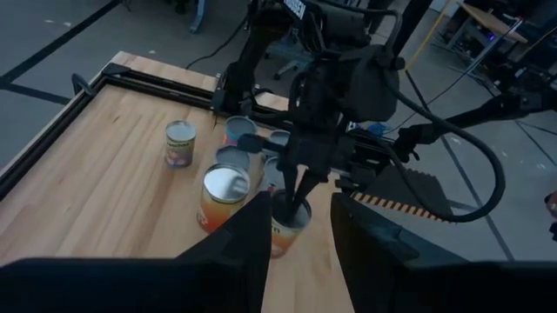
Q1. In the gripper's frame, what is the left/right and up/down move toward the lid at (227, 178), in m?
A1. Left 0.088m, then down 0.111m.

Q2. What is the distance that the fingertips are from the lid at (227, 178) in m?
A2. 0.313m.

